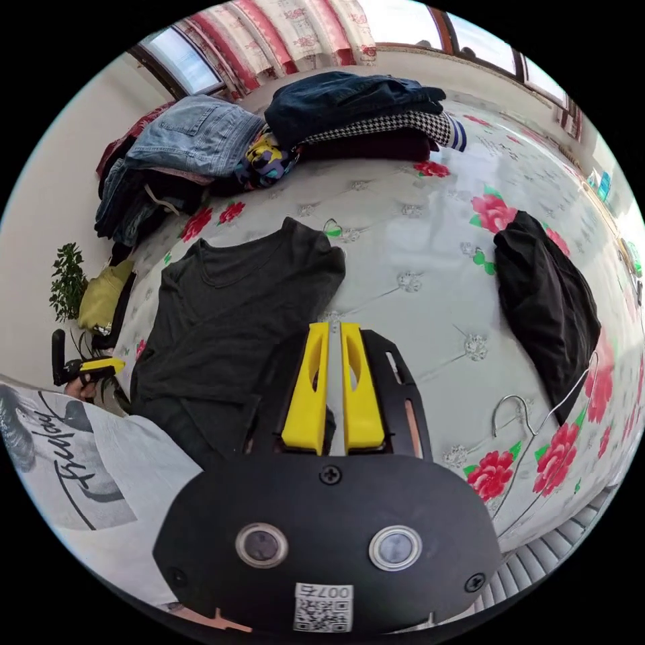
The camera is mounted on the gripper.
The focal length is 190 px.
Compare the depth of the surface at <330, 197> and the surface at <271, 418>; which is closer to the camera?
The surface at <271, 418>
Compare the depth of the surface at <185, 318> and the surface at <198, 439>; which is closer to the camera?
The surface at <198, 439>
What is the distance between the camera and the surface at <162, 349>? No need to be exact.
31 centimetres
need distance the surface at <271, 418> to the surface at <185, 318>
No need to be exact.
35 centimetres
